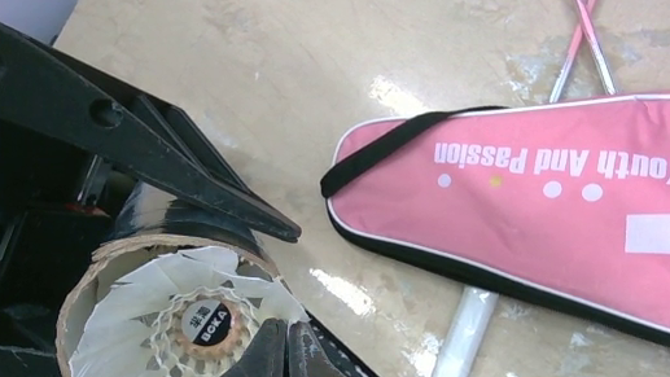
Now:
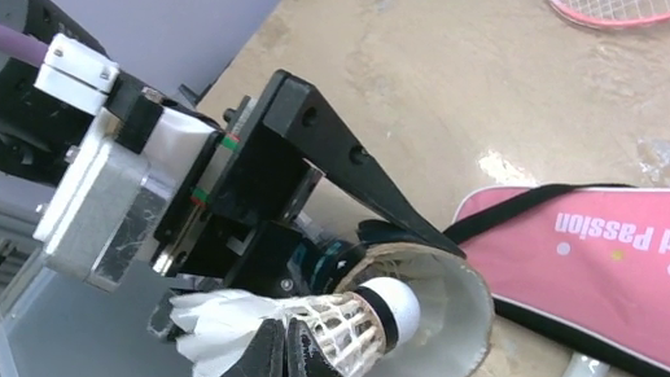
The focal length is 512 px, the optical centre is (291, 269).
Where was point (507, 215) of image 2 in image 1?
[385, 151]
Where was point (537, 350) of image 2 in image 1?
[430, 287]
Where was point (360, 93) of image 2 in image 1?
[221, 31]
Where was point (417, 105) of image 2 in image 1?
[283, 39]
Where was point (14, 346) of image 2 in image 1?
out of view
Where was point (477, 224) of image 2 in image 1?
[357, 165]
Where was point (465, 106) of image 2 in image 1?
[333, 36]
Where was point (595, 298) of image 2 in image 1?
[479, 228]
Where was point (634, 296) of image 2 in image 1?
[515, 221]
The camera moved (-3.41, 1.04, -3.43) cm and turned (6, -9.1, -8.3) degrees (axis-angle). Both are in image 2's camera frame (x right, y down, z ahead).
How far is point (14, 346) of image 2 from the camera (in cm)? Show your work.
In image 1: out of view, so can't triangulate
Depth by eye ≈ 83.7 cm
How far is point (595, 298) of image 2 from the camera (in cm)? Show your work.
In image 1: (479, 228)
Lens distortion: small
Corrected for the turn = (479, 228) rotated by (-6, 9.1, 8.3) degrees = (578, 316)
Parallax in y = 316 − 298 = 18 px
Pixels from centre = 316 − 269 = 47 px
Depth = (focal length × move down − pixels from centre × move ahead) ÷ parallax = (512 × 1.04 − 47 × (-3.43)) ÷ 18 = (532.48 − (-161.21)) ÷ 18 = 693.69 ÷ 18 = 38.5 cm
